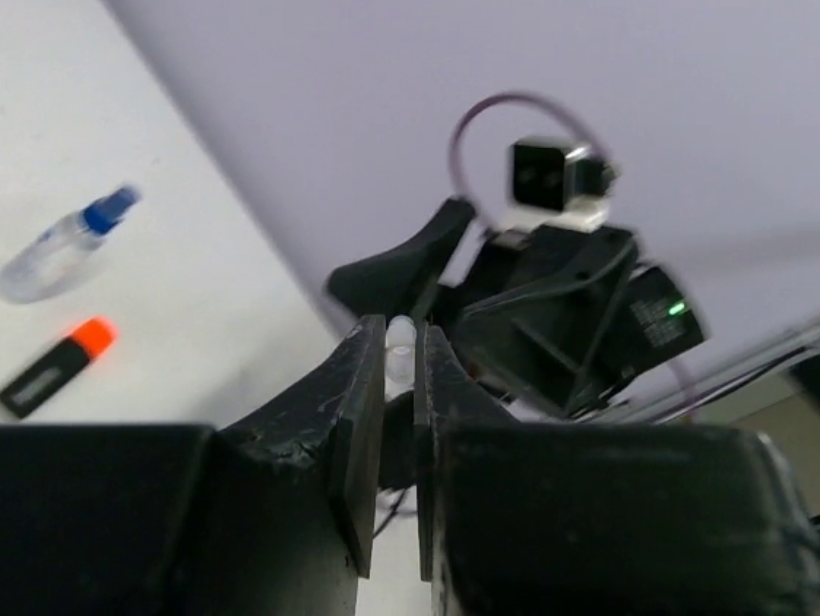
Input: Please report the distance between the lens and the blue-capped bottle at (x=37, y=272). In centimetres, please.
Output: 40.7 cm
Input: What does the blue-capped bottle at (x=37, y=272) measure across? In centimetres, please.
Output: 3.0 cm
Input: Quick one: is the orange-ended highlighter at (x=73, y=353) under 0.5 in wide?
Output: No
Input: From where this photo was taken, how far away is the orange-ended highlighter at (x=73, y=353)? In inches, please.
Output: 16.7 in
